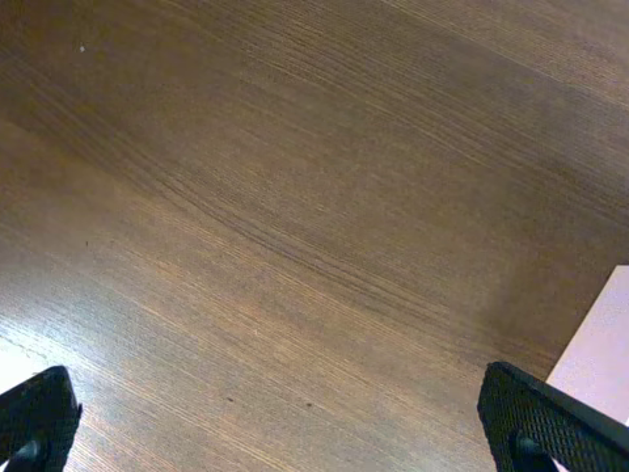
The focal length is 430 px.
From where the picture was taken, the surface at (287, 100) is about 42.1 centimetres away.
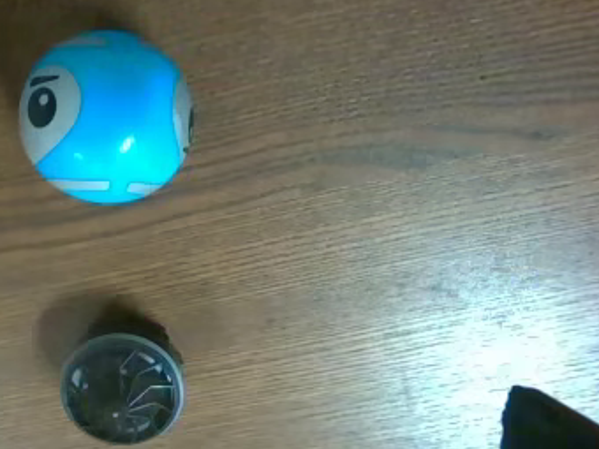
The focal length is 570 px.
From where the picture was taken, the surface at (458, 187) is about 25.7 centimetres away.
